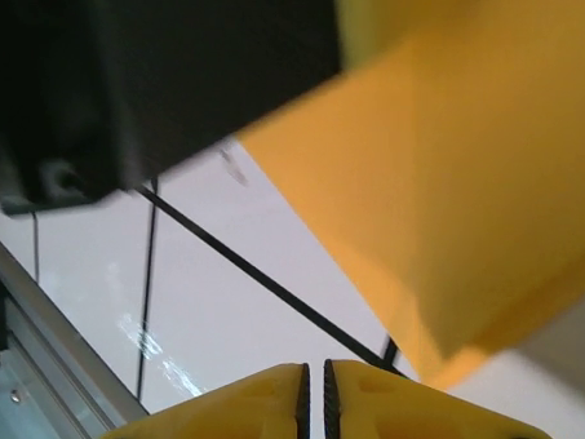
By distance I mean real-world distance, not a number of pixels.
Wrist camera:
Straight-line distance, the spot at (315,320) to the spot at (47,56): 0.09 m.
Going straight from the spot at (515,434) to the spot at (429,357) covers 0.05 m.
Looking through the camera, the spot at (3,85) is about 0.07 m away.
